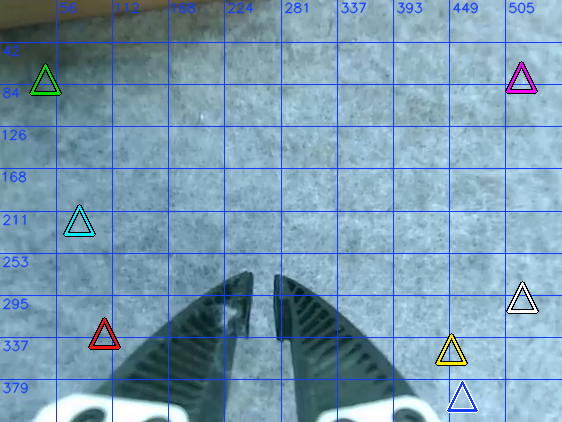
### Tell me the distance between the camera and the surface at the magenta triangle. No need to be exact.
15 cm

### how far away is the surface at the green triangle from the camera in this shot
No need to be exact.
14 cm

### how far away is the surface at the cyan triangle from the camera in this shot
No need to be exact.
13 cm

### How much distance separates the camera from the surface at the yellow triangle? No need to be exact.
14 cm

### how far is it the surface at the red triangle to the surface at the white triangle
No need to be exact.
14 cm

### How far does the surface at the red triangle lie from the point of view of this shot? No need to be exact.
13 cm

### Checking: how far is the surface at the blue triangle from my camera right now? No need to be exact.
14 cm

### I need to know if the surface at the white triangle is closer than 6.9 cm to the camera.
No

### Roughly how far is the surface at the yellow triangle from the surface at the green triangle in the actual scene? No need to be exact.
17 cm

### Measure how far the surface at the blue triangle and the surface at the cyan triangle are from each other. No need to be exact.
14 cm

